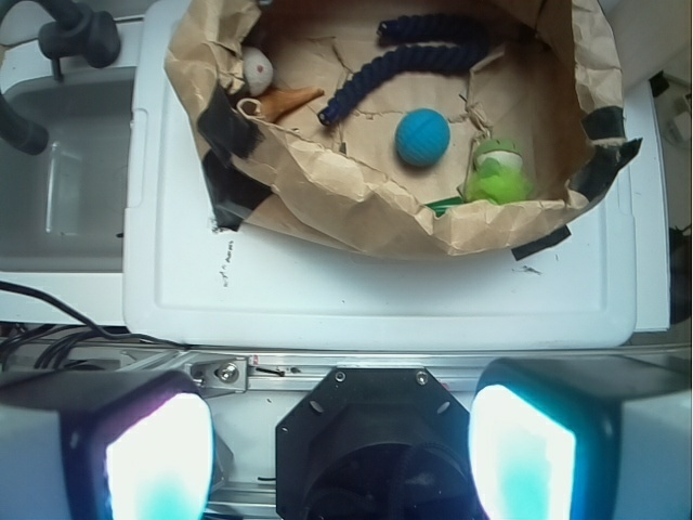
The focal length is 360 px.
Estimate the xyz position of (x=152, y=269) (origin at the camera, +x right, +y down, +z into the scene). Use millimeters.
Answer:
(-141, 3, 281)

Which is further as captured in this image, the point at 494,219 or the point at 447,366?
the point at 447,366

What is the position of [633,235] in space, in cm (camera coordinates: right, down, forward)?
(25.8, -2.5, 28.2)

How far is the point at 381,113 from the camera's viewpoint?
0.288 m

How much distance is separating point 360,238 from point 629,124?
0.927ft

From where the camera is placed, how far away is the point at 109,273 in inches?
11.27

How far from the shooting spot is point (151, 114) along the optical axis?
28.8cm

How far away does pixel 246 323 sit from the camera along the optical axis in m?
0.278

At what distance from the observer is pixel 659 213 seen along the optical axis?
0.929ft

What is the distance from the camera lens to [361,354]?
27.7cm

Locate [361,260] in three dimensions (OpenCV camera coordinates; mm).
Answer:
(25, -4, 281)

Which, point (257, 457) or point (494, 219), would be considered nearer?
point (494, 219)

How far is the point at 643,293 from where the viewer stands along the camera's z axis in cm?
27.9

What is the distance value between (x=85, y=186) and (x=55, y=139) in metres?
0.057

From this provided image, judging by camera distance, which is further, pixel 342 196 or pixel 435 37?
pixel 435 37

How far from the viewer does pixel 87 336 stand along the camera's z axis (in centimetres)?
27.9

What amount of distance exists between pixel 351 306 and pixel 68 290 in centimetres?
23.3

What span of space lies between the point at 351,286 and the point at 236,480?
6.95 inches

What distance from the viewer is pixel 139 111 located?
288 mm

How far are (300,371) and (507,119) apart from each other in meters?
0.256

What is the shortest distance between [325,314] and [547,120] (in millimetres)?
222
